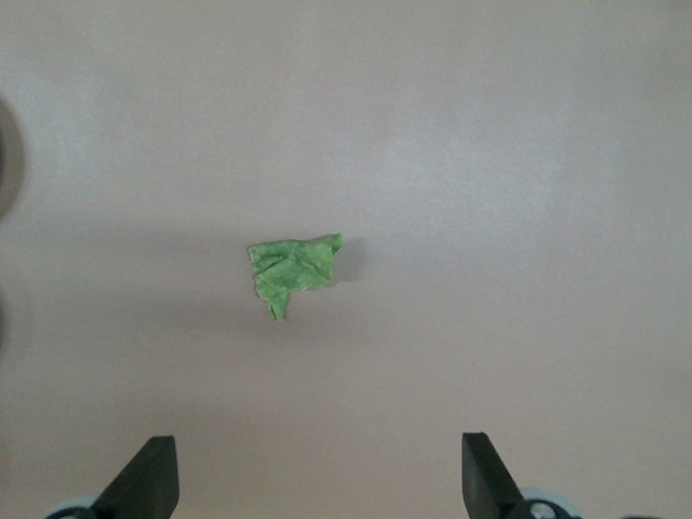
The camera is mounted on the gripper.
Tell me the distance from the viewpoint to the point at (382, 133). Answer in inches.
Maybe 21.8 in.
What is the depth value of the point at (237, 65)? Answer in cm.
55.0 cm, roughly.
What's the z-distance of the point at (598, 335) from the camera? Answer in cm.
It's roughly 57.4 cm from the lens.
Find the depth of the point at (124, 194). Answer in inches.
Around 22.4 in.
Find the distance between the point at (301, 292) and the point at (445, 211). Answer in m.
About 0.193 m apart.
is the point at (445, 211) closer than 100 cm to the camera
Yes.
